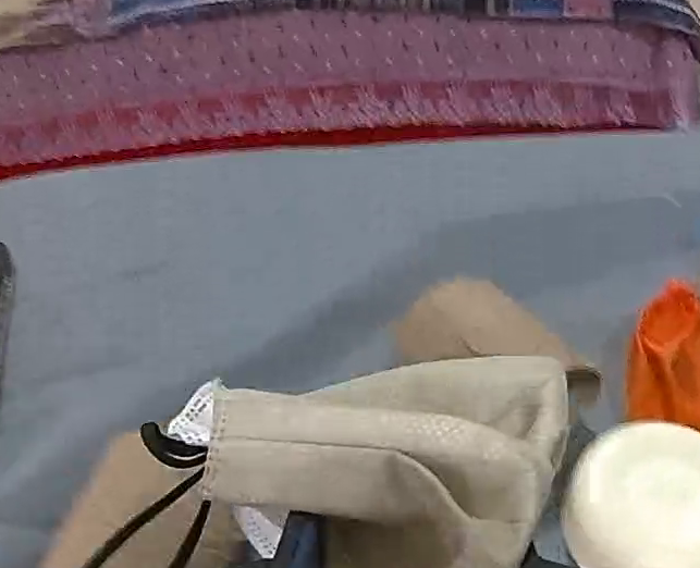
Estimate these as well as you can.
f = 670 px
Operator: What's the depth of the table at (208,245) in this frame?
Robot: The depth is 0.304 m.
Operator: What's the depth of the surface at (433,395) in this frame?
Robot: The depth is 0.117 m.
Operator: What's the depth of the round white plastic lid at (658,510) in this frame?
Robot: The depth is 0.163 m.
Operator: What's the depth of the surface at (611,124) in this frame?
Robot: The depth is 1.126 m.
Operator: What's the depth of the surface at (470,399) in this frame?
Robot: The depth is 0.115 m.
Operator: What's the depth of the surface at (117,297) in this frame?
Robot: The depth is 0.279 m.
